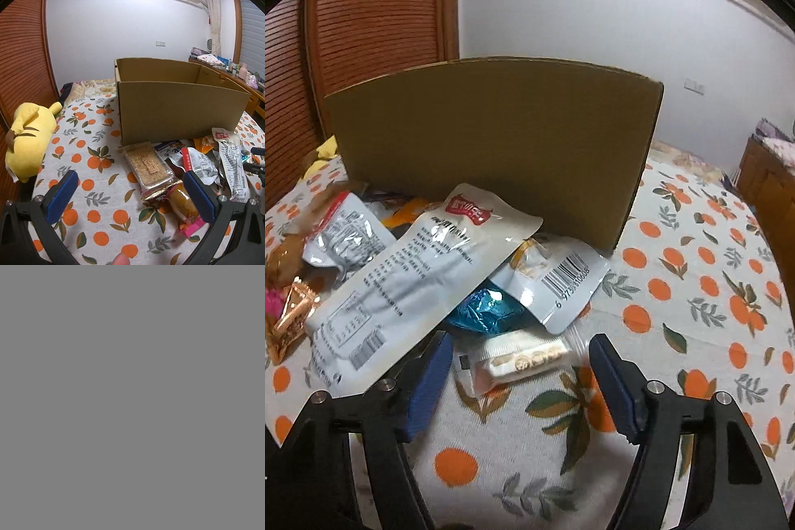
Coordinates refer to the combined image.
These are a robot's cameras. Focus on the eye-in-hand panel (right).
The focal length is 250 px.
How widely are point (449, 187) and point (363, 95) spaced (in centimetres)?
12.1

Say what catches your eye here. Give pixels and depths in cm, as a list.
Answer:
- long white pouch [428, 277]: 12.2 cm
- blue foil sweet [485, 311]: 12.6 cm
- barcode packet [560, 277]: 13.4 cm
- small white bar [523, 359]: 11.4 cm

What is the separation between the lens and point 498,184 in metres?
0.18

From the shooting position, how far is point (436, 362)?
0.09 meters

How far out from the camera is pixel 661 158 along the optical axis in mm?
1029

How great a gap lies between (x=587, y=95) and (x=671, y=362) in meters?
0.16

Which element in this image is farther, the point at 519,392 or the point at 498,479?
the point at 519,392

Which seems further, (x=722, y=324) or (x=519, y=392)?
(x=722, y=324)

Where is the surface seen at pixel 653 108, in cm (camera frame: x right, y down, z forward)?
(6.4, -8.0, 9.9)

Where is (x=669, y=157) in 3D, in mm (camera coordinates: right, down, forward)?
(720, -550, 1055)

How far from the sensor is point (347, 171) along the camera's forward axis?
8.97 inches

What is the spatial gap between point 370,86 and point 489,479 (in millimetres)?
272

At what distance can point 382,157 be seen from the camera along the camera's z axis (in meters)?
0.19

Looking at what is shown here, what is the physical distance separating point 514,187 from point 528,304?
0.09m

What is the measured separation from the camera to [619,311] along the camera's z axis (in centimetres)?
14.9

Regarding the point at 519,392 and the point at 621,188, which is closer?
the point at 519,392

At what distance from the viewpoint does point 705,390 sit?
11.1 cm

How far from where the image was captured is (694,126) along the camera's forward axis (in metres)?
1.47
